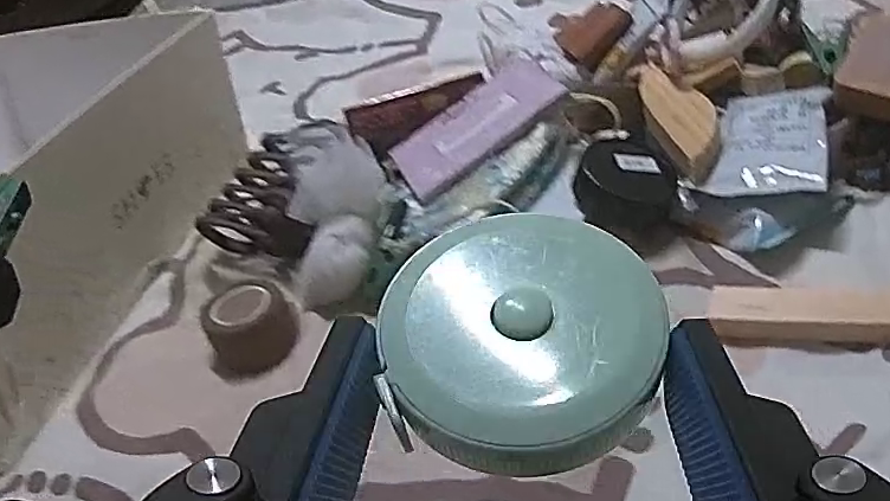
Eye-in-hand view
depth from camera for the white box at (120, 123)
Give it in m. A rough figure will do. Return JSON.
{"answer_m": 0.36}
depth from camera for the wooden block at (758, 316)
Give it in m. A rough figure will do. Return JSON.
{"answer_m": 0.27}
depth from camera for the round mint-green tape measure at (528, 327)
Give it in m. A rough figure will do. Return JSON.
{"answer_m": 0.11}
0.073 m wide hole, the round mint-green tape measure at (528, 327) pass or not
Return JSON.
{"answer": true}
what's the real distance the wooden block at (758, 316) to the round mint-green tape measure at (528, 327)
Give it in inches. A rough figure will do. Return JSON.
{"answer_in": 7}
